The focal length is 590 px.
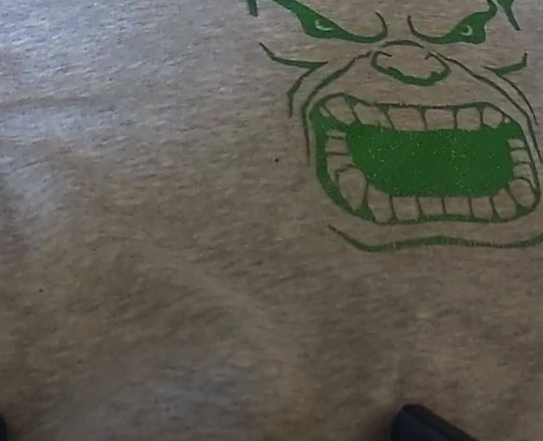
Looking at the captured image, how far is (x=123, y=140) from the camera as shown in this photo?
0.19m

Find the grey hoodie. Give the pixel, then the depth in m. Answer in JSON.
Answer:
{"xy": [121, 171], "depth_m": 0.187}

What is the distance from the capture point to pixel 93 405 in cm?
14.7

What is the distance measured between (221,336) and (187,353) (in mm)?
11

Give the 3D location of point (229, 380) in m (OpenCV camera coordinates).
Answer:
(-0.011, 0.043, 0.154)

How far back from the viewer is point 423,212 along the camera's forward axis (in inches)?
7.32

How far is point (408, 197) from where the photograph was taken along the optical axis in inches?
7.40

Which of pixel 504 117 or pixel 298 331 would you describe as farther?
pixel 504 117

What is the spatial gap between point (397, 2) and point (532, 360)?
152 mm

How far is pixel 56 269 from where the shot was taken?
16.7 centimetres

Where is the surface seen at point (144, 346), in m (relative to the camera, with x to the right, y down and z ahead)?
(-0.035, 0.034, 0.157)

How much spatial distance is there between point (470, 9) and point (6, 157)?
195mm

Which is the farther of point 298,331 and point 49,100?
point 49,100

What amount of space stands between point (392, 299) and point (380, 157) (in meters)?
0.05

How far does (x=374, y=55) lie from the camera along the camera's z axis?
0.22 metres

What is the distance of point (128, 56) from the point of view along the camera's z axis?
21.0 centimetres

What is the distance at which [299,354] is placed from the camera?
160 millimetres
